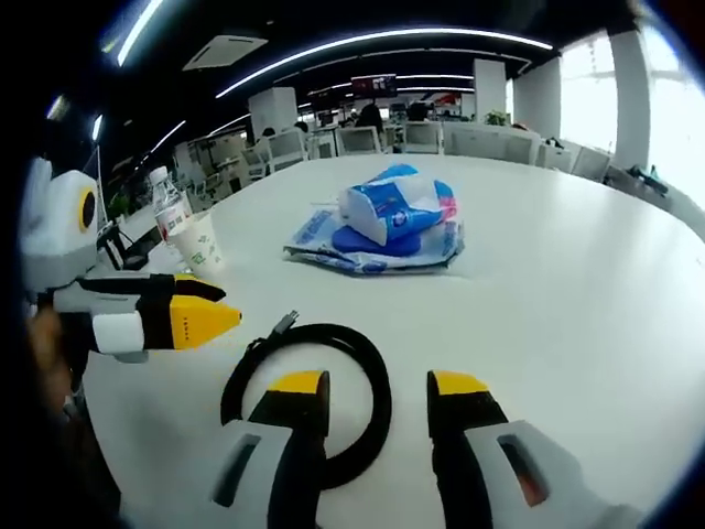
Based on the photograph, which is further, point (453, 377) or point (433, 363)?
point (433, 363)

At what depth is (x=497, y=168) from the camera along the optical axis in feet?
2.192

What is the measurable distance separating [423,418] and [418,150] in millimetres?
2526

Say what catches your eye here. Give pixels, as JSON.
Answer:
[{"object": "coiled black cable", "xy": [381, 396]}, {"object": "tabletop", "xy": [573, 288]}]

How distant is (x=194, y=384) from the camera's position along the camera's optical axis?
149mm

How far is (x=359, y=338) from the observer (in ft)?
0.590

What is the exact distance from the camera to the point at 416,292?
226 millimetres

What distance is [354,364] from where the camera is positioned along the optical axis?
16.9cm

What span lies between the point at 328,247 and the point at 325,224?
65 mm

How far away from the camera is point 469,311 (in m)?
0.197

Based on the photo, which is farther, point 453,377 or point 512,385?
point 512,385

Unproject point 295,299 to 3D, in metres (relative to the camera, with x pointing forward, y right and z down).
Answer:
(0.237, -0.079, 0.032)

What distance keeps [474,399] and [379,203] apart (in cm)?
24.1

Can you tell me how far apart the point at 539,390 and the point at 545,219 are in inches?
13.37

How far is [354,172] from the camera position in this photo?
685 mm

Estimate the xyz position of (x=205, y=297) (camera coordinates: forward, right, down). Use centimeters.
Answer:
(14.9, -13.0, 2.2)

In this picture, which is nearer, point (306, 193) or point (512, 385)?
point (512, 385)

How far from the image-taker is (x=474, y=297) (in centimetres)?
21.1
